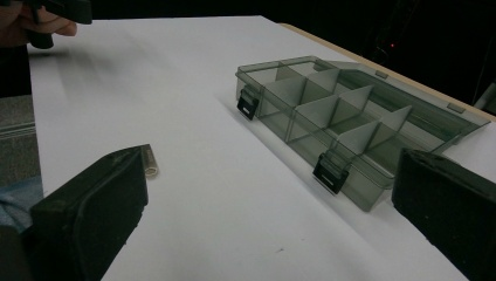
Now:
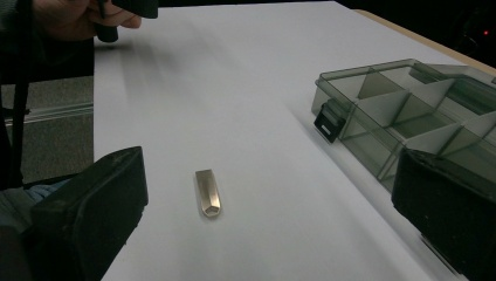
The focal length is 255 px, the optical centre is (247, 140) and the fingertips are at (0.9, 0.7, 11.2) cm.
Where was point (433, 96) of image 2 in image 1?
[327, 82]
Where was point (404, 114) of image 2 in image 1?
[306, 95]
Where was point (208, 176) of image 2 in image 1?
[146, 148]
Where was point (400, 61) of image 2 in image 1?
[304, 57]
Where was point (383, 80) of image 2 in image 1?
[291, 72]
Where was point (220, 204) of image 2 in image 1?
[157, 167]
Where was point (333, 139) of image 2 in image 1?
[252, 117]
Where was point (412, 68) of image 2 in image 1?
[314, 64]
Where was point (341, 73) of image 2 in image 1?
[255, 66]
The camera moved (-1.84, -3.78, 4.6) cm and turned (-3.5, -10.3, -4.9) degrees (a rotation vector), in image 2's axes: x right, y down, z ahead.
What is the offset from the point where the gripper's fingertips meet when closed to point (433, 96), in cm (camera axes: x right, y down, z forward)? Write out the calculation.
In image 1: (327, 82)
Lens distortion: small
Without the rotation = (327, 82) rotated by (3.5, 10.3, 4.9) degrees = (389, 70)
Shift in x = 389 - 433 = -44 px
Pixels from centre = 389 - 247 = 142 px
Depth = (focal length · move right - pixels from centre · move ahead) / shift = (255 · (-1.84) - 142 · 4.6) / (-44) = (-469.2 - 653.2) / (-44) = -1122.4 / (-44) = 25.5 cm
Right of the camera ≈ 18.8 cm
Down from the camera ≈ -4.4 cm
From the fingertips = (right, down, depth) - fingertips = (18.8, -4.4, 25.5) - (0.9, 0.7, 11.2) = (17.9, -5.1, 14.3) cm
Would closing now pinch that exact spot? no
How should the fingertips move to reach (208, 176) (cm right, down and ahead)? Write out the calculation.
In image 1: (146, 148)
Lens distortion: small
Without the rotation = (146, 148) rotated by (3.5, 10.3, 4.9) degrees = (196, 126)
Shift in y = 126 - 176 = -50 px
Pixels from centre = 126 - 140 = -14 px
Depth = (focal length · move down - pixels from centre · move ahead) / shift = (255 · (-3.78) - (-14) · 4.6) / (-50) = (-963.9 - (-64.4)) / (-50) = -899.5 / (-50) = 18.0 cm
Right of the camera = (x - centre x) · depth / focal length = (208 - 247) · 18.0 / 255 = -2.8 cm
Down from the camera = (y - centre y) · depth / focal length = (176 - 140) · 18.0 / 255 = 2.5 cm
From the fingertips = (right, down, depth) - fingertips = (-2.8, 2.5, 18.0) - (0.9, 0.7, 11.2) = (-3.7, 1.8, 6.8) cm
Would closing now pinch that exact spot? no
